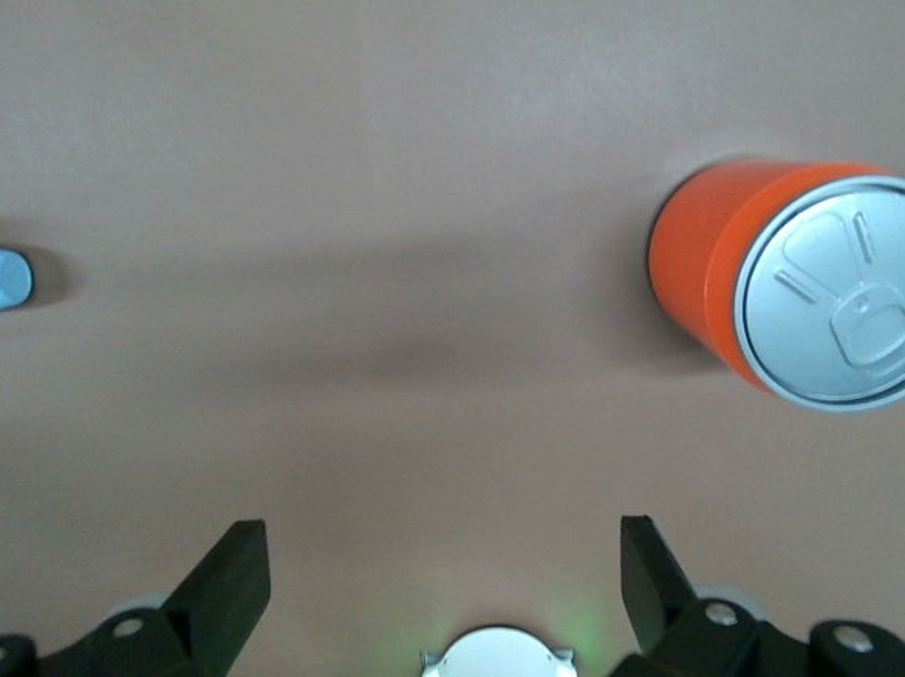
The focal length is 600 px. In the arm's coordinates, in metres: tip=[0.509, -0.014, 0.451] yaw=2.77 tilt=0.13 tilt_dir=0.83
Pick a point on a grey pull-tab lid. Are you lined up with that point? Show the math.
Grey pull-tab lid: at (854, 289)
Where the gripper would land: (490, 261)
Offset right in the picture ≈ 0.253 m
Offset up in the picture ≈ 0.009 m (measured parallel to the ground, though from here the point appears below the landing spot)
Picture right, in the arm's axes = (cos(yaw), sin(yaw)) = (cos(2.77), sin(2.77)) = (-0.932, 0.363)
Picture up, in the arm's axes = (-sin(yaw), cos(yaw)) = (-0.363, -0.932)
Move = offset right × picture right + offset up × picture up = 0.253 × (-0.932, 0.363) + 0.009 × (-0.363, -0.932) = (-0.239, 0.083) m
Target = tip + move = (0.509, -0.014) + (-0.239, 0.083) = (0.270, 0.069) m
Distance to move = √((-0.239)² + 0.083²) = 0.253 m
Lined up (within 0.02 m)? 0.253 ≥ 0.02, so no
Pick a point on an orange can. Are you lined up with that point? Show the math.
Orange can: at (819, 275)
Where the gripper would land: (490, 261)
Offset right in the picture ≈ 0.228 m
Offset up in the picture ≈ 0.019 m (measured parallel to the ground, though from here the point appears below the landing spot)
Picture right, in the arm's axes = (cos(yaw), sin(yaw)) = (cos(2.77), sin(2.77)) = (-0.932, 0.363)
Picture up, in the arm's axes = (-sin(yaw), cos(yaw)) = (-0.363, -0.932)
Move = offset right × picture right + offset up × picture up = 0.228 × (-0.932, 0.363) + 0.019 × (-0.363, -0.932) = (-0.219, 0.065) m
Target = tip + move = (0.509, -0.014) + (-0.219, 0.065) = (0.290, 0.051) m
Distance to move = √((-0.219)² + 0.065²) = 0.228 m
Lined up (within 0.02 m)? 0.228 ≥ 0.02, so no
